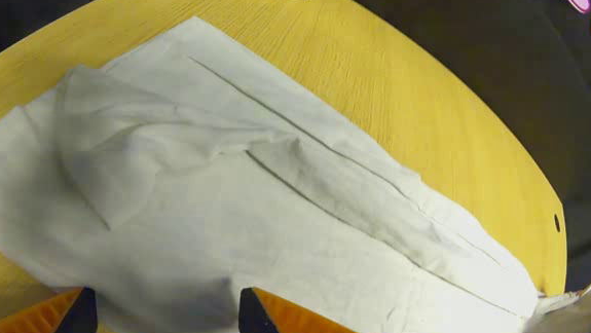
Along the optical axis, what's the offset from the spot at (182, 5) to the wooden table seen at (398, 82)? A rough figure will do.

Depth-wise, the wooden table seen at (398, 82) exceeds the spot at (182, 5) by 12cm.

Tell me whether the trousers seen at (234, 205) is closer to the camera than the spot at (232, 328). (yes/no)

No.

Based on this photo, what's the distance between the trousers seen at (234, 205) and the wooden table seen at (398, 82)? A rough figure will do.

The segment joining the trousers seen at (234, 205) and the wooden table seen at (398, 82) has a length of 31cm.

